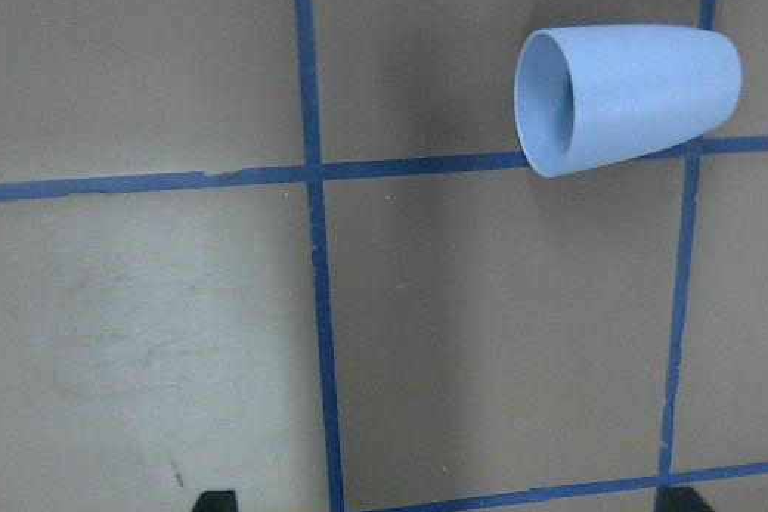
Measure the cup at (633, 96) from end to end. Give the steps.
Physical size ≈ 12.0 cm
Endpoints: (516, 104), (738, 90)
Size in pixels = √((738 - 516)² + (104 - 90)²) = 222 px
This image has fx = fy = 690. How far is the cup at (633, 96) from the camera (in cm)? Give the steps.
Distance from the camera = focal length × physical size / size in pixels = 690 × 12.0 / 222 = 37.3 cm
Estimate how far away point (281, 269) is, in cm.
42.7
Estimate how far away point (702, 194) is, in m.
0.450
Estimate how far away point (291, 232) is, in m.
0.421
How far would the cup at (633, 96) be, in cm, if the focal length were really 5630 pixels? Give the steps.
Distance from the camera = focal length × physical size / size in pixels = 5630 × 12.0 / 222 = 304.3 cm
